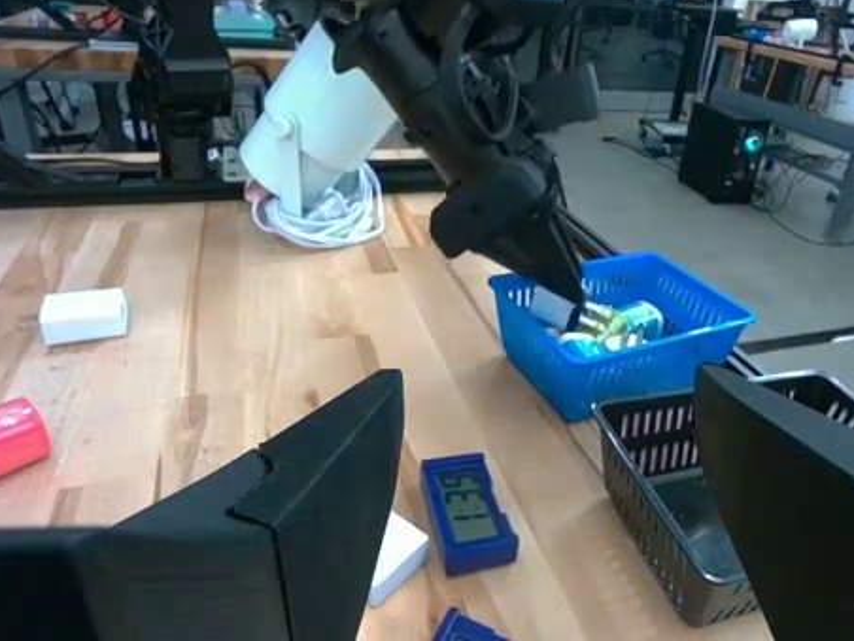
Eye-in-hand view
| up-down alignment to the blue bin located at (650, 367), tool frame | 117 millimeters down |
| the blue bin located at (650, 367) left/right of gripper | right |
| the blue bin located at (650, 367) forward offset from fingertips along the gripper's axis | 247 millimeters |
